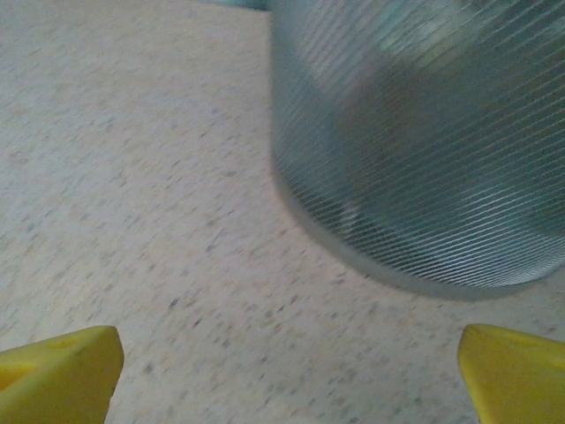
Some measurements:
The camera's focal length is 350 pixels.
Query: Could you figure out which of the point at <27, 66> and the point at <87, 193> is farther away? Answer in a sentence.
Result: Comparing how far the point at <27, 66> and the point at <87, 193> are from the camera, the farther is the point at <27, 66>.
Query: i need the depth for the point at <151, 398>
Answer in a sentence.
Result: In this image, the depth of the point at <151, 398> is roughly 14.4 centimetres.
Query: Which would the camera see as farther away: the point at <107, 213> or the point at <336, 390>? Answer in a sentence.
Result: From the camera's viewpoint, the farther of the point at <107, 213> and the point at <336, 390> is the point at <107, 213>.
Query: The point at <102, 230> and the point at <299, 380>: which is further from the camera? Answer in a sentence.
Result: Comparing the point at <299, 380> and the point at <102, 230>, the more distant object is the point at <102, 230>.
